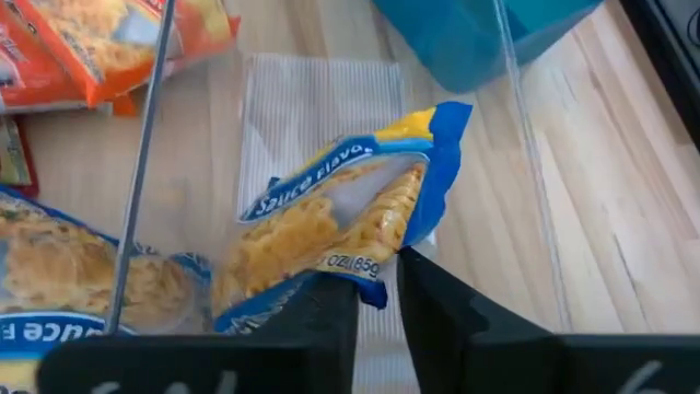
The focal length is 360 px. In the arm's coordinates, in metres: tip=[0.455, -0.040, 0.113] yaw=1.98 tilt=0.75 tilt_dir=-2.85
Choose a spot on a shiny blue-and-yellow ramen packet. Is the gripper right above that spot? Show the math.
Shiny blue-and-yellow ramen packet: at (327, 223)
Spot straight below the gripper: (381, 258)
Offset right in the image: about -0.017 m
Offset up in the image: about 0.008 m
Image right, in the arm's axes = (cos(yaw), sin(yaw)) = (cos(1.98), sin(1.98)) = (-0.398, 0.917)
Image up, in the arm's axes = (-sin(yaw), cos(yaw)) = (-0.917, -0.398)
Move = offset right * image right + offset up * image up = -0.017 * (-0.398, 0.917) + 0.008 * (-0.917, -0.398) = (-0.001, -0.019) m
Goal = tip + move = (0.455, -0.040) + (-0.001, -0.019) = (0.454, -0.059) m
Length of the move = sqrt((-0.001)^2 + (-0.019)^2) = 0.019 m
Lined up (within 0.02 m)? 0.019 < 0.02, so yes
